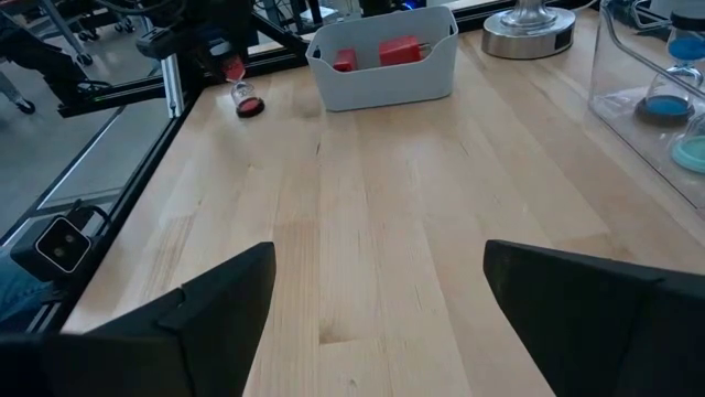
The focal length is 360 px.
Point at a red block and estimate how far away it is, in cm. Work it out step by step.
Location: (400, 50)
Endpoints: (379, 53), (420, 47)
Apparent size = √((420 − 379)² + (53 − 47)²) = 41 px
True size ≈ 5.7 cm
Depth = focal length × true size ÷ apparent size = 360 × 5.7 ÷ 41 = 50.0 cm
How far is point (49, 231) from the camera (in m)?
0.329
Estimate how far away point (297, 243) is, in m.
0.333
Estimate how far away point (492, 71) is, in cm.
51.0
